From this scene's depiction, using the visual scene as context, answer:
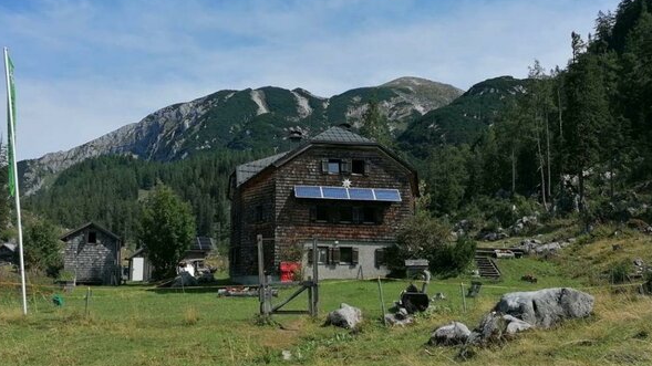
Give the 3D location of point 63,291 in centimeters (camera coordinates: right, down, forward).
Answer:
(-1816, 751, 4517)

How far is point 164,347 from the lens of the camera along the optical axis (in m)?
19.7

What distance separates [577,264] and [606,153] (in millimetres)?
30290

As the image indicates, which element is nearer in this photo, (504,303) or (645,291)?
(504,303)

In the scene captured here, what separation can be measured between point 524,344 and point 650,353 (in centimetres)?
369

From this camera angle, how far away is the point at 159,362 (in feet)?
57.5

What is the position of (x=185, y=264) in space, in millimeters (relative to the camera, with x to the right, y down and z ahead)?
(-15919, 9256, 74328)

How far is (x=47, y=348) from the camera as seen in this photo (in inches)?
761

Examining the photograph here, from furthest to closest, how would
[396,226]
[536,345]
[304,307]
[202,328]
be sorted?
[396,226] → [304,307] → [202,328] → [536,345]

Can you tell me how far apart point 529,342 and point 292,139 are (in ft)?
148

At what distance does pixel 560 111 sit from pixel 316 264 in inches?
2229

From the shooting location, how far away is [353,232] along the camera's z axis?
48.4 m

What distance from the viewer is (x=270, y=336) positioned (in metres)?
21.6

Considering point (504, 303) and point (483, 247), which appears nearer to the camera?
point (504, 303)

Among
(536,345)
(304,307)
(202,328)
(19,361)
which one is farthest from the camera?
(304,307)

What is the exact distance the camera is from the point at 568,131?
67.7 meters

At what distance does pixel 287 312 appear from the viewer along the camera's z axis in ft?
81.7

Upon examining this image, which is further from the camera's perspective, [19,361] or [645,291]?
[645,291]

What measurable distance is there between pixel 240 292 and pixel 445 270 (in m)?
14.0

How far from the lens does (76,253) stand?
68.8 metres

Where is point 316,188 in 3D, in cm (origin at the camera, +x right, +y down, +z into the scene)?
(-75, 40, 4806)

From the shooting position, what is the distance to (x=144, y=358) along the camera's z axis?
58.9 ft

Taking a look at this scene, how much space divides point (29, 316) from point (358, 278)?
26.3 metres
